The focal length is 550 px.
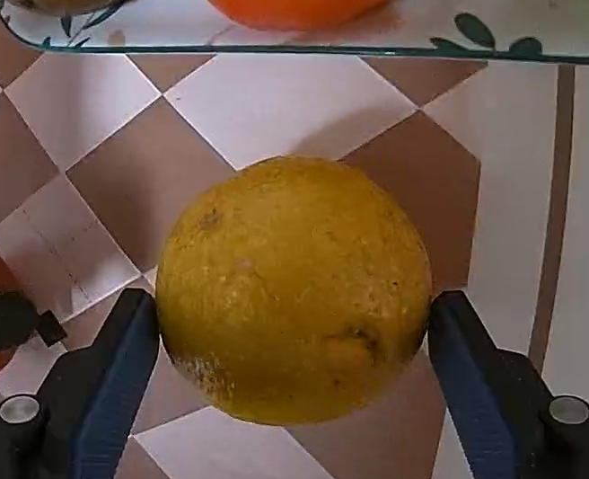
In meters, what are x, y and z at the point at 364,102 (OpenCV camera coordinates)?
(0.020, -0.038, 0.150)

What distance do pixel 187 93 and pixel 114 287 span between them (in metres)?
0.07

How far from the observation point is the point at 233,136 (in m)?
0.16

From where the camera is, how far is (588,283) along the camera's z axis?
132 mm

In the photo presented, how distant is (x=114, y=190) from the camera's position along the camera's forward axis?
0.18m

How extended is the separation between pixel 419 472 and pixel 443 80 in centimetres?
11.2

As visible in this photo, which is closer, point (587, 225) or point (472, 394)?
point (472, 394)

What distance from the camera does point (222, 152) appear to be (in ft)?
0.55

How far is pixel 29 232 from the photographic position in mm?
196

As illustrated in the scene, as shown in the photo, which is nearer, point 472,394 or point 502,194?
point 472,394

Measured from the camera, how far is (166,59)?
0.17m

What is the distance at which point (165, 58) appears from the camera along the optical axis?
0.564 ft

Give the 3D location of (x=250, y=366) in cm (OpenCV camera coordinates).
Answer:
(-0.7, 2.2, 9.4)

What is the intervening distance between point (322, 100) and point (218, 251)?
7.7 centimetres

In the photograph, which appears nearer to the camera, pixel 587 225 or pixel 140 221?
pixel 587 225

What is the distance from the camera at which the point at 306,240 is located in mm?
91

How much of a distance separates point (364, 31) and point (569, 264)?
0.08 meters

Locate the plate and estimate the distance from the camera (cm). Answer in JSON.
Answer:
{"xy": [557, 47], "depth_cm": 10.7}

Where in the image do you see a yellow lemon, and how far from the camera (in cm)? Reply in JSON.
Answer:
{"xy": [294, 289], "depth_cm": 8.9}
